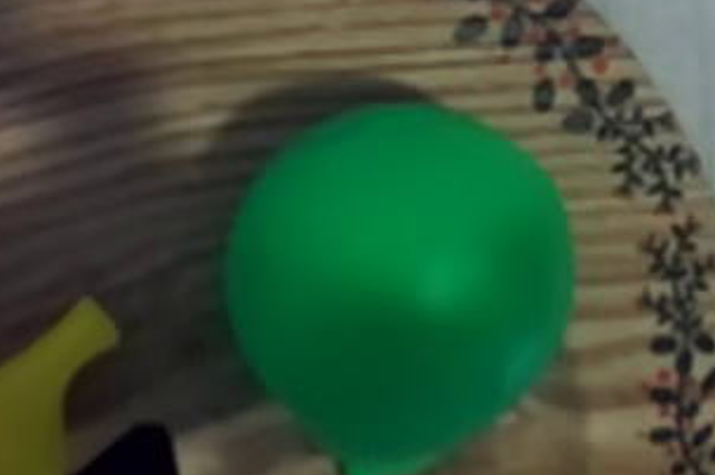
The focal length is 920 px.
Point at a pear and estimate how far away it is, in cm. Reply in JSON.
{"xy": [401, 288], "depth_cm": 16.9}
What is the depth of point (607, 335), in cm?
23.6
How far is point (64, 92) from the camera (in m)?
0.18
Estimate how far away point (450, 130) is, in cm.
17.9
